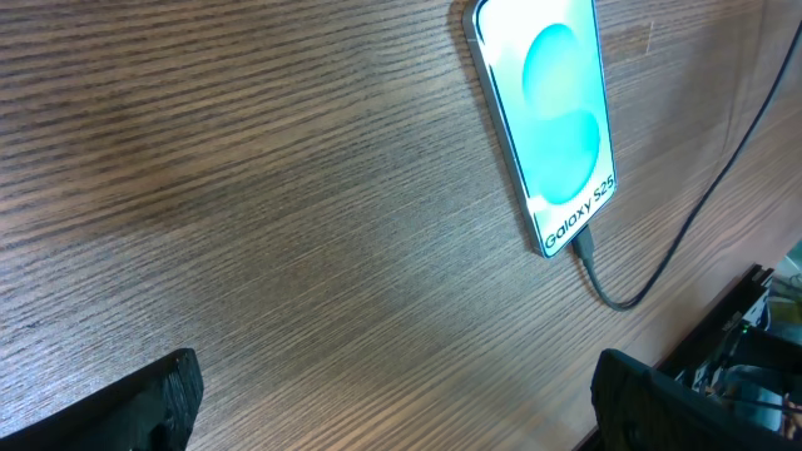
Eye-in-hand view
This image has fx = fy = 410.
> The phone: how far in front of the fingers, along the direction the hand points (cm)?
Approx. 11.6 cm.
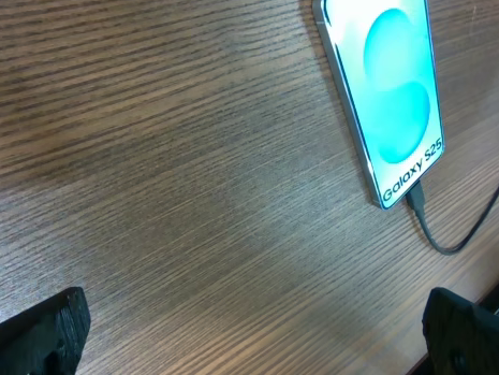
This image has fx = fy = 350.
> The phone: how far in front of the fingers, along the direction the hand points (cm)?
Approx. 11.6 cm.
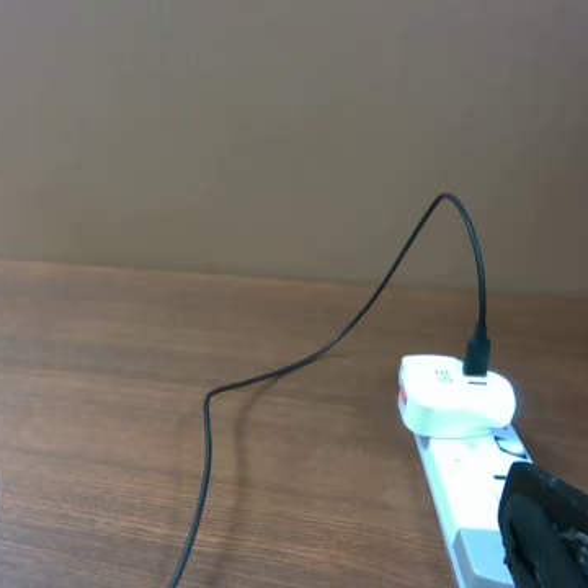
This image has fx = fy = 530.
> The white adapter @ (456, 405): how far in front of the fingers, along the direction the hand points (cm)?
Approx. 20.0 cm.
